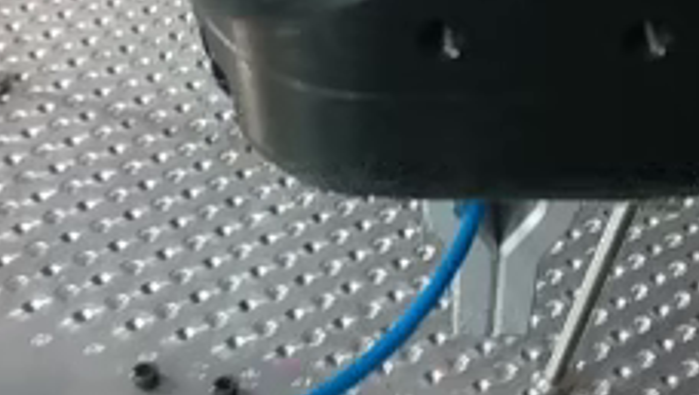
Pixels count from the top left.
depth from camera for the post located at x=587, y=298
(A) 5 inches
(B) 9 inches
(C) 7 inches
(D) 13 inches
(D)

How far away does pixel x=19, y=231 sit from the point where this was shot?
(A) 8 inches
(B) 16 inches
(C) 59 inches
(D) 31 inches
(B)

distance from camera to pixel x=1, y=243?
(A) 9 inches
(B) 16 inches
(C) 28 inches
(B)

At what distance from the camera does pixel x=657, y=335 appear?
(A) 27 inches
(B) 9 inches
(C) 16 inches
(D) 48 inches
(C)

